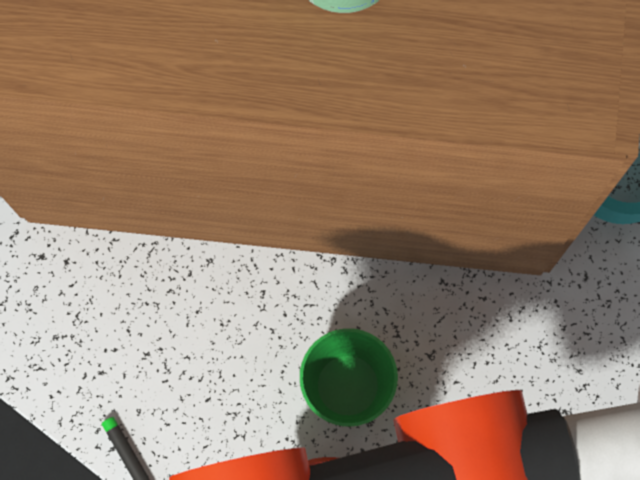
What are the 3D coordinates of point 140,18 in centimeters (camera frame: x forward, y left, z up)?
(119.2, 12.2, 15.1)

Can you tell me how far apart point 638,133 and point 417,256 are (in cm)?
46.5

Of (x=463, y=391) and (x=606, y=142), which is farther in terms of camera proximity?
(x=463, y=391)

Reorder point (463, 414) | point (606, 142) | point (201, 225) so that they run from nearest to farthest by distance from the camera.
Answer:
1. point (606, 142)
2. point (463, 414)
3. point (201, 225)

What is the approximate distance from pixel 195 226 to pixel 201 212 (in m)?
0.071

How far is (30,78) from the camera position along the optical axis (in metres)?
1.185

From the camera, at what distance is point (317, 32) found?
1190 millimetres

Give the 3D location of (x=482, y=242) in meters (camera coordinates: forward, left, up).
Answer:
(1.514, -0.140, -0.002)

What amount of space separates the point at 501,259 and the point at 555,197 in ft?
0.920

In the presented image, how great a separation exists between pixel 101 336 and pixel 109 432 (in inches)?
3.62

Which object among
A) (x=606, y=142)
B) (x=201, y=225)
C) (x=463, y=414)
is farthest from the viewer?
(x=201, y=225)

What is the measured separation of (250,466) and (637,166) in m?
0.624

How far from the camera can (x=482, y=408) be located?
1.266 metres

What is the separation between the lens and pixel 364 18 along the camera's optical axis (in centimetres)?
119.2

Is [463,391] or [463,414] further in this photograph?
[463,391]

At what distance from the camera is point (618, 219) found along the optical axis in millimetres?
1634

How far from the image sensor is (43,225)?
165.7 centimetres

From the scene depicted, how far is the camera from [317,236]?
5.148ft

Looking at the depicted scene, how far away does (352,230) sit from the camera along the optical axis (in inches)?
59.97

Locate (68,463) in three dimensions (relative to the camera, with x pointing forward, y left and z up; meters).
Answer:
(2.285, 0.328, -0.291)

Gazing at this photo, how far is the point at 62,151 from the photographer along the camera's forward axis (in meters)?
1.333

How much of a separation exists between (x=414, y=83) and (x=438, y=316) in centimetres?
49.1
